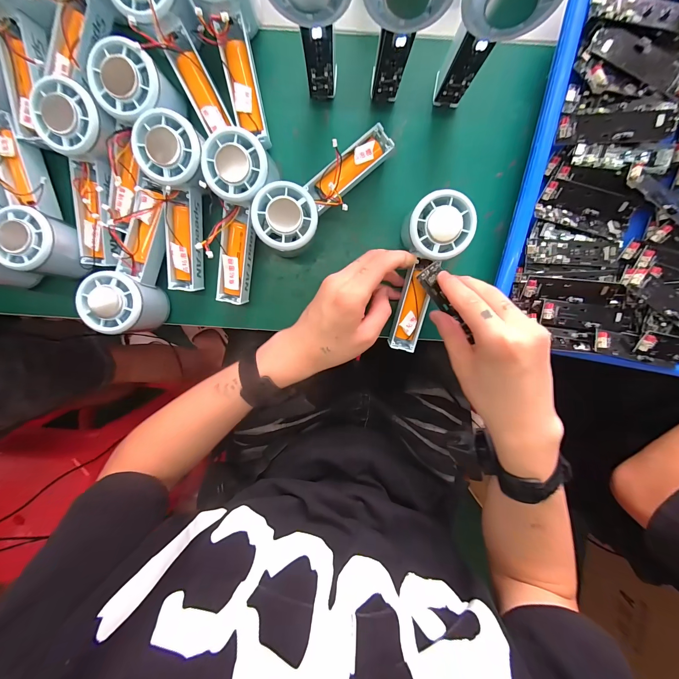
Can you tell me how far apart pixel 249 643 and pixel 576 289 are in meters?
0.393

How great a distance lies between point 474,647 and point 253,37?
1.772 feet

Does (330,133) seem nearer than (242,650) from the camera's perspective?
No

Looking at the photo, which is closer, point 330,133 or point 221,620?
point 221,620

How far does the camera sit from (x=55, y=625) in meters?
0.176

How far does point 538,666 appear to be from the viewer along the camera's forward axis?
218 mm

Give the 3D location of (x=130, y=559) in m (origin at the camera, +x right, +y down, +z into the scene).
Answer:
(-0.161, 0.169, 0.222)

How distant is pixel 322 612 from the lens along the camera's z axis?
245 millimetres

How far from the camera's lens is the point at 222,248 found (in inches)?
11.13

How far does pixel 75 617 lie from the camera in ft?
0.598

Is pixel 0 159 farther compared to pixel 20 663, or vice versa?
pixel 0 159

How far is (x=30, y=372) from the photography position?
460 mm

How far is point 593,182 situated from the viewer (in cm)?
27.4

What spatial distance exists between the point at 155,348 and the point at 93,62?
0.583 meters

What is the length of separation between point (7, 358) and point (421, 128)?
2.106ft

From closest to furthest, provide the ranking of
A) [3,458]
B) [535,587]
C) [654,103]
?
[654,103]
[535,587]
[3,458]

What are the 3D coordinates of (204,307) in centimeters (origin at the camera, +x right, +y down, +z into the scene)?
(-15.0, -3.6, 32.1)

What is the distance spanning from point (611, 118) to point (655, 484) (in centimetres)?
35.9

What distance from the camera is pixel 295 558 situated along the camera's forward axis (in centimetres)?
28.6

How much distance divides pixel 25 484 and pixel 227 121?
931 millimetres

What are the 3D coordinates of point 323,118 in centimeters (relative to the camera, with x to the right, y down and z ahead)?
(-1.7, -22.5, 29.6)

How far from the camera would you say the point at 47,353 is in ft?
1.629

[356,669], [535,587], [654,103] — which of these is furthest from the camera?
[535,587]
